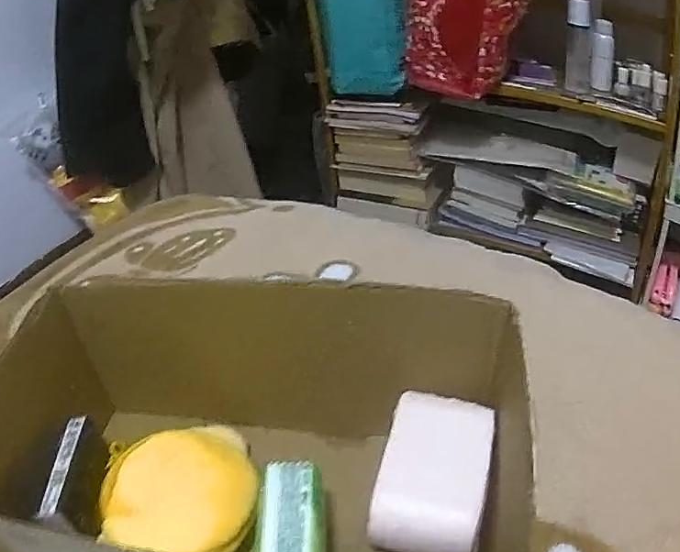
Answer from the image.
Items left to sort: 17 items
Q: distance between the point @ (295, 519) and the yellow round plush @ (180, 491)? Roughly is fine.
Approximately 6 cm
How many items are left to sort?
There are 17 items left to sort.
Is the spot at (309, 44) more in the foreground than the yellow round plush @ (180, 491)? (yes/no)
No
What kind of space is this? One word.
Room
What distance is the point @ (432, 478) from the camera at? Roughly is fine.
Approximately 24 cm
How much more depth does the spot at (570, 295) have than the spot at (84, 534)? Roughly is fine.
Approximately 22 cm
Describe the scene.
An open cardboard box holds a dark item, a round yellow fuzzy item, a green and white packet-like item and a pale pink block-shaped item. Behind it are shelves stacked with books and papers, with bags hanging in front and some bottles on an upper shelf. Dark and tan clothes hang to the left.
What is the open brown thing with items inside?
A cardboard box
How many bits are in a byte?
Eight bits
